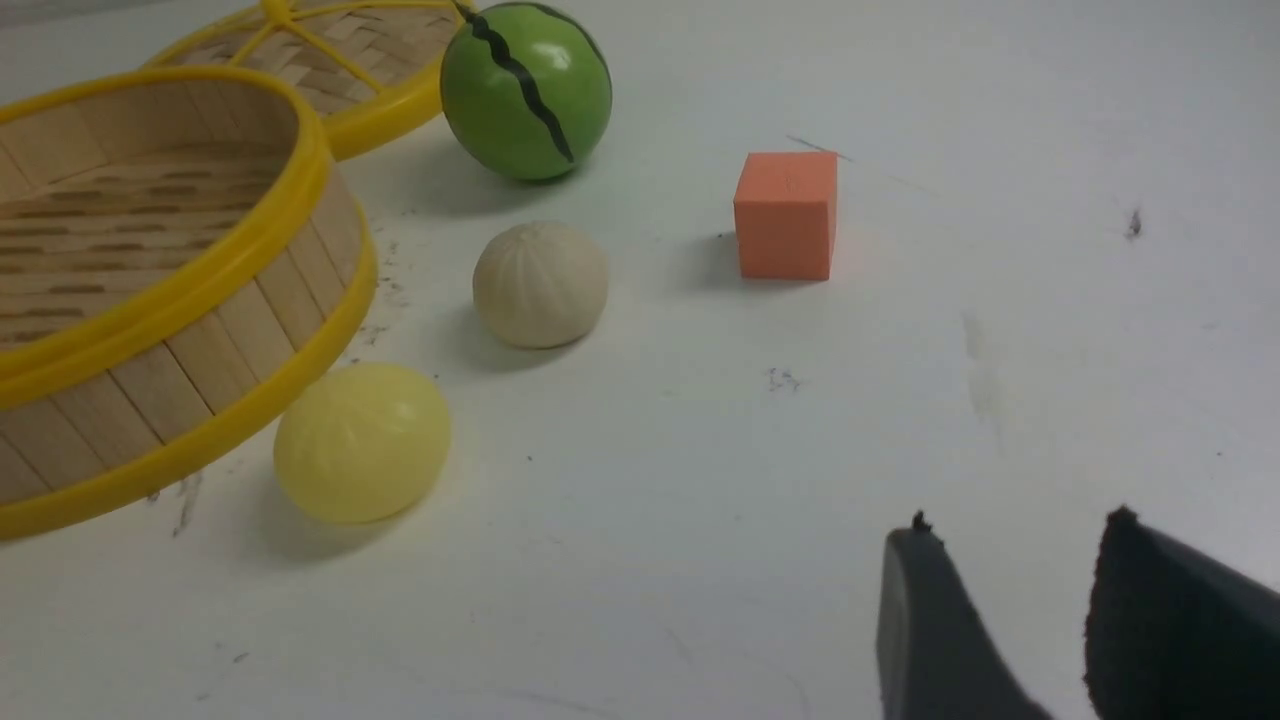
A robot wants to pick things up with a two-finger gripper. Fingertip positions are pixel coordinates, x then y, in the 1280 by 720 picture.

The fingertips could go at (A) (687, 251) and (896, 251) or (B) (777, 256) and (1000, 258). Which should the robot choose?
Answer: A

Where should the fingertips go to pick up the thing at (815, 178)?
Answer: [[718, 236], [867, 238]]

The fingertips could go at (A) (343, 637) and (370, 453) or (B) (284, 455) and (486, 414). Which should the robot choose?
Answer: B

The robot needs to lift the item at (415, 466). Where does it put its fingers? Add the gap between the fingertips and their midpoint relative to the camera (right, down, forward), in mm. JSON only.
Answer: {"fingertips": [[264, 527], [482, 407]], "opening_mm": 78, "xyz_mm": [-94, 29, 303]}

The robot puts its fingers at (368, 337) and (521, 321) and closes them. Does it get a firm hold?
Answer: No

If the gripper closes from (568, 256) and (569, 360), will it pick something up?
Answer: Yes

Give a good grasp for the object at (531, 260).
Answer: [[452, 312], [646, 301]]

